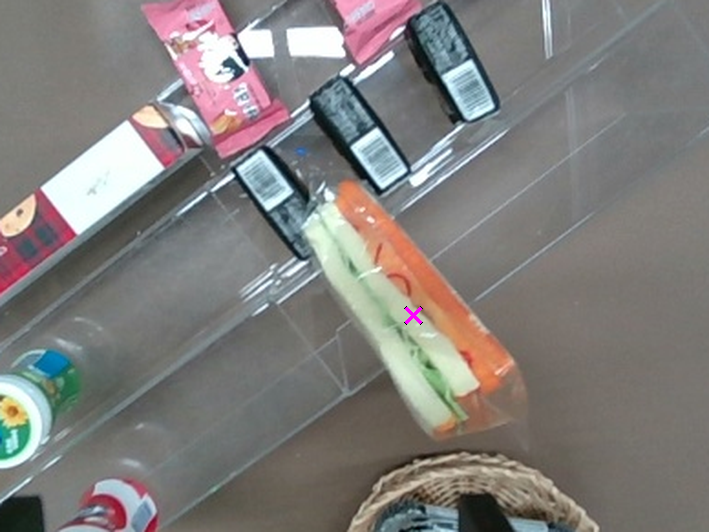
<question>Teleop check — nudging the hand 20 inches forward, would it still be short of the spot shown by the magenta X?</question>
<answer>no</answer>
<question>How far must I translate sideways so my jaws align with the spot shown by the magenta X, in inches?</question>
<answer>right 2.6</answer>
